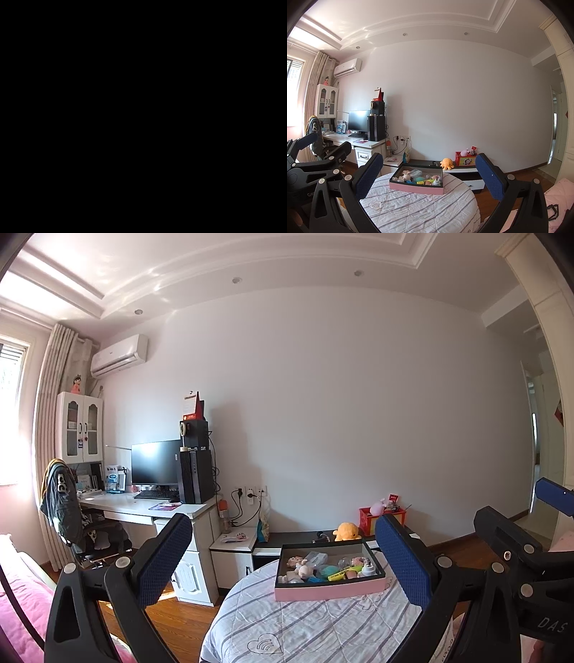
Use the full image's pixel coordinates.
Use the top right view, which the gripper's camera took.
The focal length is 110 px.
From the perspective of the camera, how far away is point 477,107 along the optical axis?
1.637m

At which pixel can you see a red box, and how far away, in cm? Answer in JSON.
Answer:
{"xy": [464, 160], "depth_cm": 145.6}

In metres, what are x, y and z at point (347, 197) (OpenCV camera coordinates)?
(-0.052, 0.048, 0.044)

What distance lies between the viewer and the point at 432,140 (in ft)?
5.578

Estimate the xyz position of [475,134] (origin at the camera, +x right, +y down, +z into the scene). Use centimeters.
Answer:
(75.6, 18.4, 164.3)

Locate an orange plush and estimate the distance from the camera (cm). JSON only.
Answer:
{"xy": [447, 163], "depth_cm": 139.1}

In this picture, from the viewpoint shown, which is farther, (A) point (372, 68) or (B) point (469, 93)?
(A) point (372, 68)

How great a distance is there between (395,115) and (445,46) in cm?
153.4

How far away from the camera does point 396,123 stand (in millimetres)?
1743

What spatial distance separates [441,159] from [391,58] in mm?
1982

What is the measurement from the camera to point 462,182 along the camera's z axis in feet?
1.861

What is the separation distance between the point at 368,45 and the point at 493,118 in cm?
278.7

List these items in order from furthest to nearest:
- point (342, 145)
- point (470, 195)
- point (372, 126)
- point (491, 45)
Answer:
point (491, 45), point (372, 126), point (470, 195), point (342, 145)

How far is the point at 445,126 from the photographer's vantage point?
1683 millimetres

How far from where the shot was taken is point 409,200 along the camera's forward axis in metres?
0.412

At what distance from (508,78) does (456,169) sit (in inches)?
73.19

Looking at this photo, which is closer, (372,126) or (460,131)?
(372,126)

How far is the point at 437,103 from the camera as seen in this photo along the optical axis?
1690 millimetres

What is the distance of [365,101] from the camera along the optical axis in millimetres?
1794
